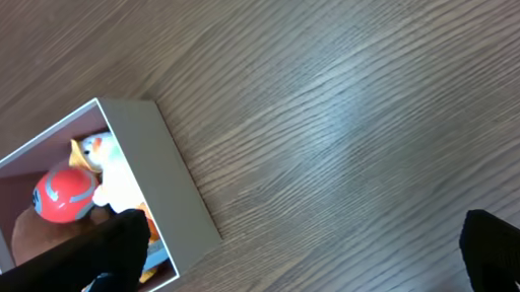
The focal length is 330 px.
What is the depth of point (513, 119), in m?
0.326
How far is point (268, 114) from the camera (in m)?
0.381
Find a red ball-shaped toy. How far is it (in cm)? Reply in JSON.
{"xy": [64, 190], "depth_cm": 33.5}
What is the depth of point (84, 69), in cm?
43.7
